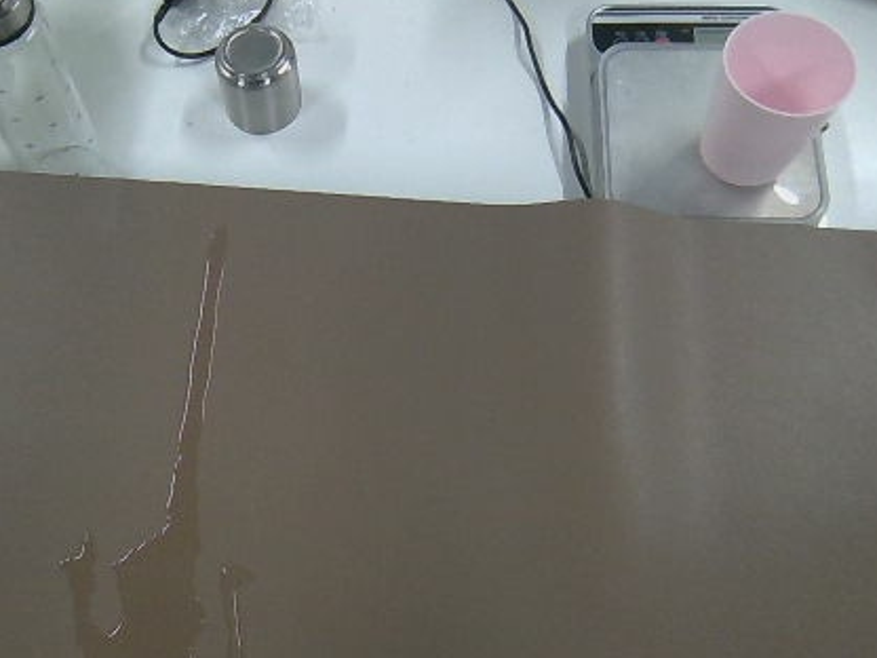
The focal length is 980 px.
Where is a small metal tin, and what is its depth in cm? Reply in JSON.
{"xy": [258, 60], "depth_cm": 67.2}
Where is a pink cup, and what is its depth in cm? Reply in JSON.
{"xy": [787, 74], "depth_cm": 55.8}
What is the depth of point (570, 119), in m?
0.694
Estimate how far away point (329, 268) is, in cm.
55.2
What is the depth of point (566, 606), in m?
0.479
